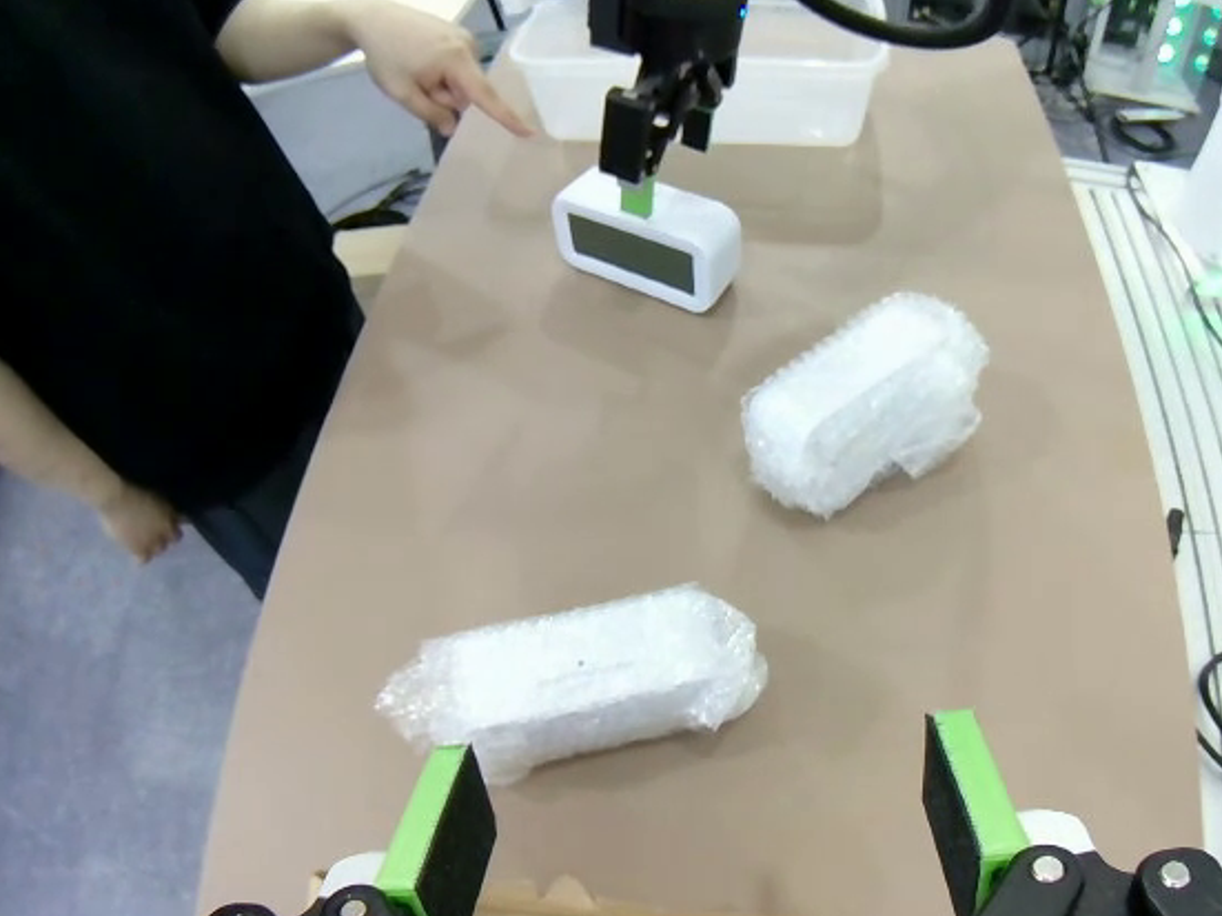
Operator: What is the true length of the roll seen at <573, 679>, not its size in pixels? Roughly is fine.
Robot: Approximately 7 inches.
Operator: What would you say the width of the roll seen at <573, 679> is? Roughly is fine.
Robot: Approximately 3 inches.
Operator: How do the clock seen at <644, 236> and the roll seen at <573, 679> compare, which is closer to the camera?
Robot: The roll.
